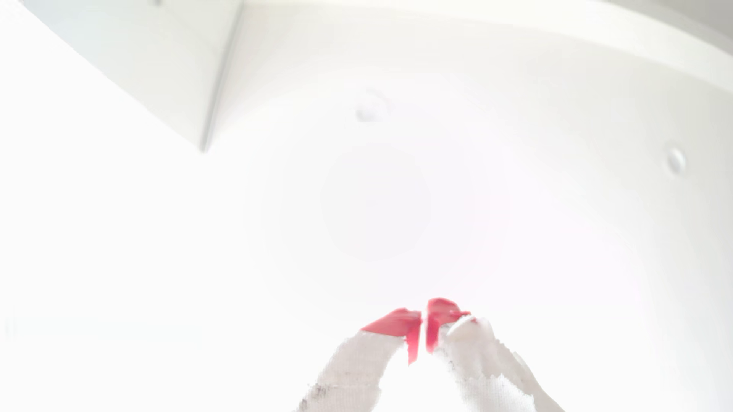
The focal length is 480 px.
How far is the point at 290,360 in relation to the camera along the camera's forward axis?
8.26 inches

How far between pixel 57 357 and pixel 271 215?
0.218 metres

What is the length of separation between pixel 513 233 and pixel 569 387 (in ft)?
0.274

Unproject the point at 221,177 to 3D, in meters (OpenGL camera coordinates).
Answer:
(-0.078, 0.018, -0.215)

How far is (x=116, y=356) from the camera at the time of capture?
0.793 ft

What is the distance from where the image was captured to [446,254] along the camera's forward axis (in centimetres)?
20.7

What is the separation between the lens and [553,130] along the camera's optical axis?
0.695 ft

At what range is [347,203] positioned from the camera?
20.9 cm

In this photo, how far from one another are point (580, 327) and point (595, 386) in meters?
0.035

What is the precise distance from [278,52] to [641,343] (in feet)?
0.774

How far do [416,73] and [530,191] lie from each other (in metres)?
0.077

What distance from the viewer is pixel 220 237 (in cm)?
21.3

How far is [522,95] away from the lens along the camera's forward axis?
213 mm

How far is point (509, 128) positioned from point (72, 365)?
1.047 ft

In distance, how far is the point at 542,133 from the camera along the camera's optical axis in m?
0.212

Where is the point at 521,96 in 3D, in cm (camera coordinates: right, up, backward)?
(6.6, 5.8, -21.3)

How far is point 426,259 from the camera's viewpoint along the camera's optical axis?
0.680ft

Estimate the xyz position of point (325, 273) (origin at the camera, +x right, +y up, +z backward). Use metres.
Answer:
(-0.027, -0.026, -0.208)
